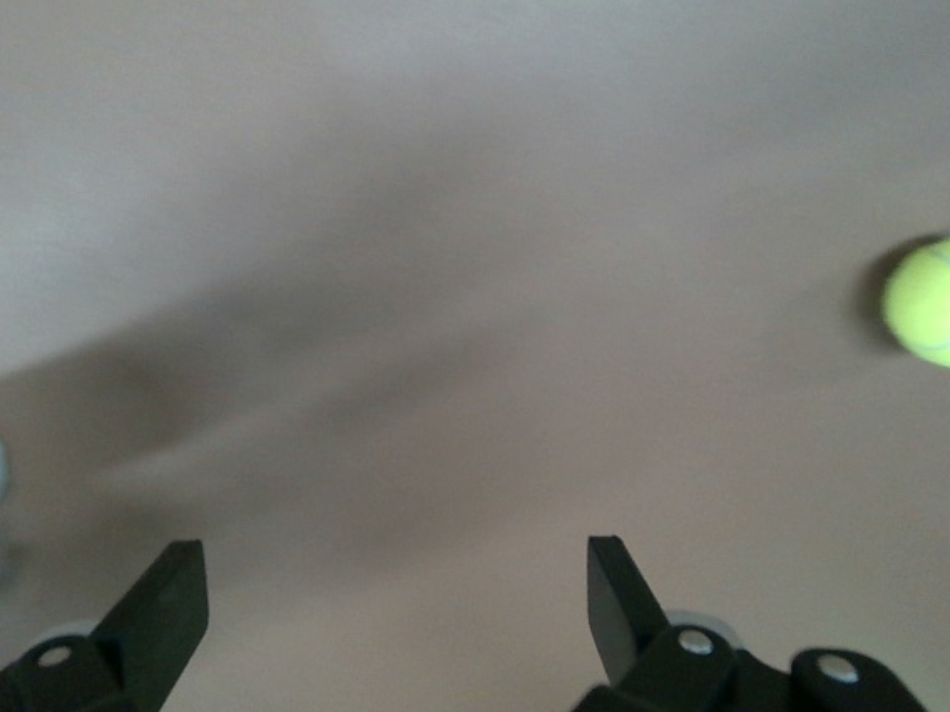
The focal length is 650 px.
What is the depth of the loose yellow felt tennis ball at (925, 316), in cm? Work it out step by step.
Actual span ≈ 5.8 cm
Edge pixels: (925, 244), (925, 360)
Span in pixels = 360 - 244 = 116 px
Depth = focal length × actual span / span in pixels = 650 × 5.8 / 116 = 32.5 cm
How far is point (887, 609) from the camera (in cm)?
44.1
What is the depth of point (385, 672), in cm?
47.8
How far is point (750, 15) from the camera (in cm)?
30.6
